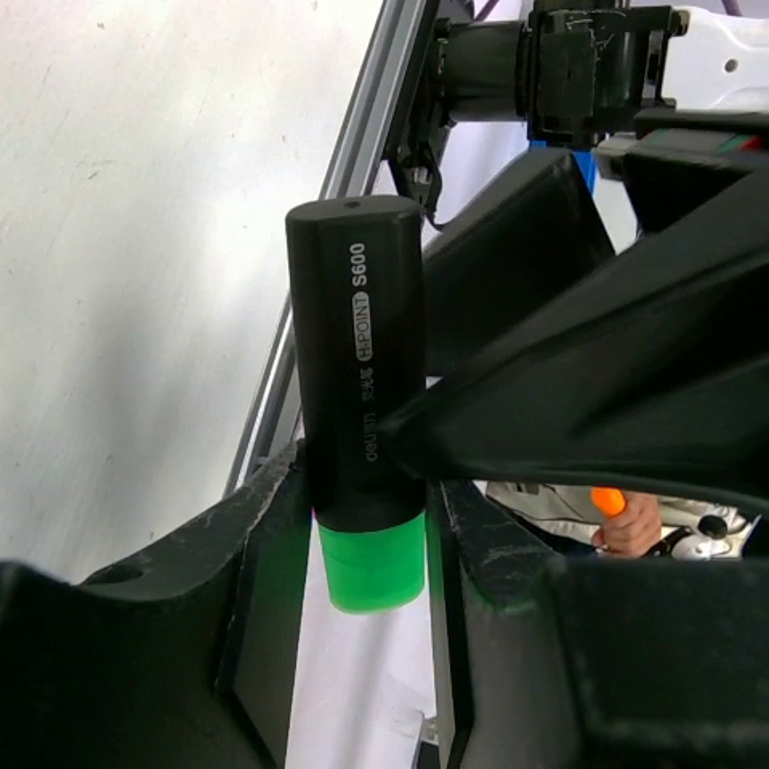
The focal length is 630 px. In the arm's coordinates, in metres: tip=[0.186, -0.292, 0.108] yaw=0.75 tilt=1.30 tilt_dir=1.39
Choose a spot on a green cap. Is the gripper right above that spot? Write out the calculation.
Green cap: at (375, 567)
Spot straight below the gripper: (370, 461)
Error right in the image ≈ -0.009 m
Error up in the image ≈ -0.022 m
Image right, in the arm's axes = (cos(yaw), sin(yaw)) = (cos(0.75), sin(0.75)) = (0.732, 0.682)
Image up, in the arm's axes = (-sin(yaw), cos(yaw)) = (-0.682, 0.732)
Move = error right × image right + error up × image up = -0.009 × (0.732, 0.682) + (-0.022) × (-0.682, 0.732) = (0.008, -0.022) m
Target = tip + move = (0.186, -0.292) + (0.008, -0.022) = (0.194, -0.314) m
Distance to move = √(0.008² + (-0.022)²) = 0.023 m
Lined up (within 0.02 m)? 0.023 ≥ 0.02, so no
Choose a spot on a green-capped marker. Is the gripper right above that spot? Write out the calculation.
Green-capped marker: at (353, 249)
Spot straight below the gripper: (370, 461)
Error right in the image ≈ -0.022 m
Error up in the image ≈ 0.051 m
Image right, in the arm's axes = (cos(yaw), sin(yaw)) = (cos(0.75), sin(0.75)) = (0.732, 0.682)
Image up, in the arm's axes = (-sin(yaw), cos(yaw)) = (-0.682, 0.732)
Move = error right × image right + error up × image up = -0.022 × (0.732, 0.682) + 0.051 × (-0.682, 0.732) = (-0.051, 0.022) m
Target = tip + move = (0.186, -0.292) + (-0.051, 0.022) = (0.135, -0.270) m
Distance to move = √((-0.051)² + 0.022²) = 0.056 m
Lined up (within 0.02 m)? 0.056 ≥ 0.02, so no
